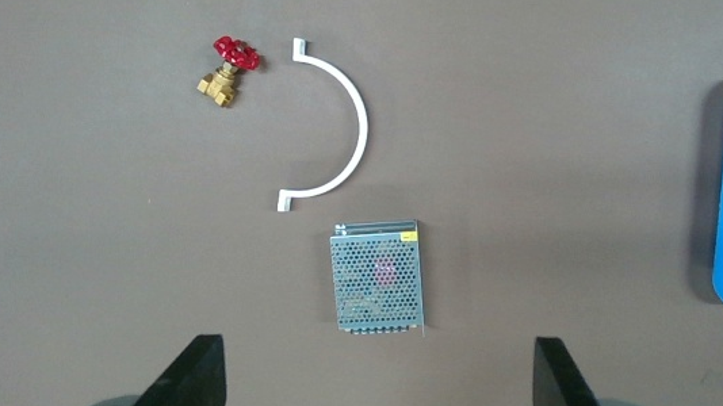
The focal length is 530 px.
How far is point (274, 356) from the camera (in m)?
0.643
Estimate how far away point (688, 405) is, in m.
0.637
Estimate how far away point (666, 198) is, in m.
0.615
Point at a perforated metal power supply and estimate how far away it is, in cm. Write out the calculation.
Location: (375, 255)
Edge pixels: (373, 223), (380, 332)
Span in pixels = √((380 − 373)² + (332 − 223)²) = 109 px
Actual span ≈ 12.5 cm
Distance from the camera = focal length × actual span ÷ span in pixels = 530 × 12.5 ÷ 109 = 60.8 cm
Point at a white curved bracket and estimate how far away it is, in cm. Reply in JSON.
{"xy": [286, 195], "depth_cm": 60.0}
